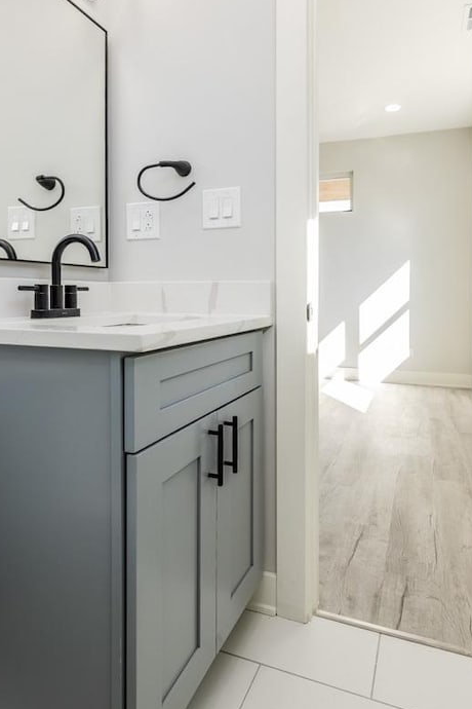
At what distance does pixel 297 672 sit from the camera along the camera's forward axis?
1373 mm

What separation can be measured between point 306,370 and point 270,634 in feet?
2.52

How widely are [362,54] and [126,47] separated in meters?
2.53

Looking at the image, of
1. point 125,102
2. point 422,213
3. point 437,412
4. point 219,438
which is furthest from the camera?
point 422,213

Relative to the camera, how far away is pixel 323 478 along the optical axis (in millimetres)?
2759

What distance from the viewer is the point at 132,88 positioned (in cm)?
167

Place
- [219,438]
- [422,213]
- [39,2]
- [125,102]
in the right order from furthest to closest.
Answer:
[422,213], [125,102], [39,2], [219,438]

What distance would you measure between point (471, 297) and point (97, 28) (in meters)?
4.65

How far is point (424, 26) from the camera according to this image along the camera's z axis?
3237 millimetres

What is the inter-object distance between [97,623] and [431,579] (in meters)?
1.35

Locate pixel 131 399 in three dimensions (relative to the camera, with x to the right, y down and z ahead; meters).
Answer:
(-0.18, 0.08, 0.87)

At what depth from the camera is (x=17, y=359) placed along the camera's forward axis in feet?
3.13

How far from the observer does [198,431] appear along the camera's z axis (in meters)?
1.12

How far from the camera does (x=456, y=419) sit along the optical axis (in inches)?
161

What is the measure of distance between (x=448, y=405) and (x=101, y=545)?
4244 millimetres

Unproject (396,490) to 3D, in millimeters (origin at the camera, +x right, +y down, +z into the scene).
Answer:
(787, 667, 2616)

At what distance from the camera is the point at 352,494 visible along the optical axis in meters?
2.55

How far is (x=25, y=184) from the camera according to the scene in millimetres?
1409

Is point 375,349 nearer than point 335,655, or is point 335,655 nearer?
point 335,655

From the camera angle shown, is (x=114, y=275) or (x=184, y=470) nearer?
(x=184, y=470)

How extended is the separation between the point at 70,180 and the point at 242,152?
1.79 ft

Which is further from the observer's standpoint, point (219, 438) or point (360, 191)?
point (360, 191)

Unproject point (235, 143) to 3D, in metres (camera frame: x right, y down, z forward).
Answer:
(0.00, -0.65, 1.55)
